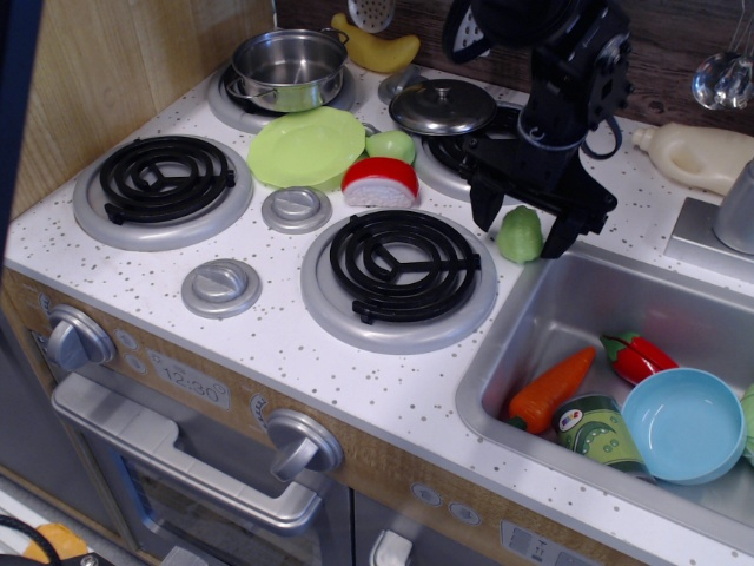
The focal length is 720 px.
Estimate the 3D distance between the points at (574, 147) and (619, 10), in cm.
9.1
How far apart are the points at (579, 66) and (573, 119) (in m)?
0.050
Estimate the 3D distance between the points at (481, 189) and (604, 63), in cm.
14.0
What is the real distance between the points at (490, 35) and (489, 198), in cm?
19.6
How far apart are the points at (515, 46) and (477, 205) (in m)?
0.196
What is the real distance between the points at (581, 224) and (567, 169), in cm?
3.6
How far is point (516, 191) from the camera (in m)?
0.470
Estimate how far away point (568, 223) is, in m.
0.453
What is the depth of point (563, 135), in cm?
39.7
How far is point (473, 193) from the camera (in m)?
0.479
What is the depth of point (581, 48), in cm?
33.0
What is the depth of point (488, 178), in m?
0.470
